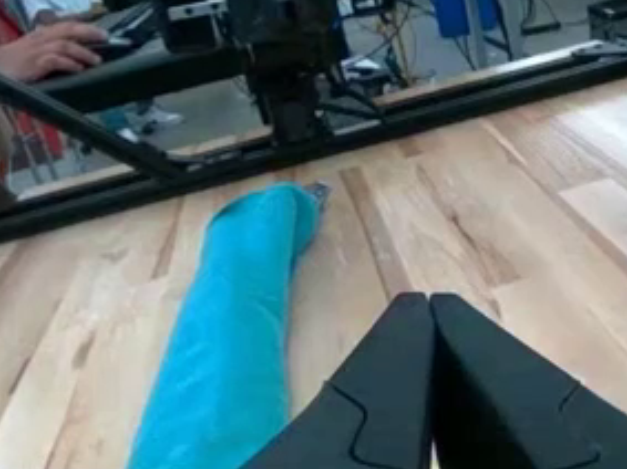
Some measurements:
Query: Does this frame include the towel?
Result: Yes.
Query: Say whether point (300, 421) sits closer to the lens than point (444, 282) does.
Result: Yes.
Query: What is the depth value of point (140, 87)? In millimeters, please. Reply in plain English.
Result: Its depth is about 1156 millimetres.
